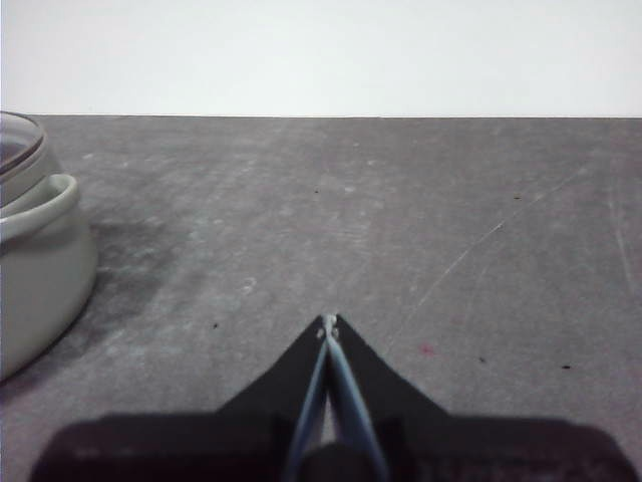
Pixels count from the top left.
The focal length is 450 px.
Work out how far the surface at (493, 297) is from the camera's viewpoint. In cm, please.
35.6cm or so.
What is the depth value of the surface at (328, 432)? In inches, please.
Roughly 10.4in.
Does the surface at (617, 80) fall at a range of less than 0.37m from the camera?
nope
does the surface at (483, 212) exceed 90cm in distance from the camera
nope
